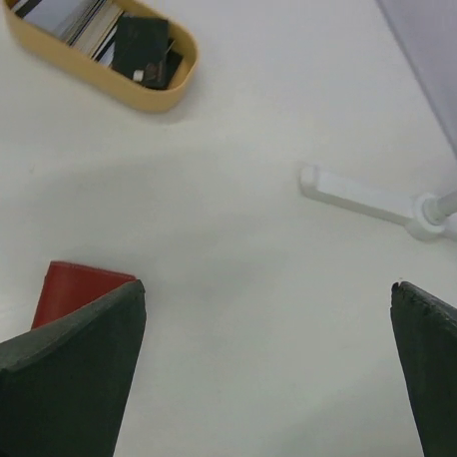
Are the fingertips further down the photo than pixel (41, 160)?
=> yes
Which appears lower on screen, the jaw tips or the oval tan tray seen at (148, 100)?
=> the jaw tips
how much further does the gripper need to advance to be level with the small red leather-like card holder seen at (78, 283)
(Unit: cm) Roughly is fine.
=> 12 centimeters
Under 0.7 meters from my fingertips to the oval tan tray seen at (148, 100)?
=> yes
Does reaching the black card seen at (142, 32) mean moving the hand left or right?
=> left
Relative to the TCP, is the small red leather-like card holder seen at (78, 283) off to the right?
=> no
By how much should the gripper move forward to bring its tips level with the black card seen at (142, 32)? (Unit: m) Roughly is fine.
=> 0.37 meters
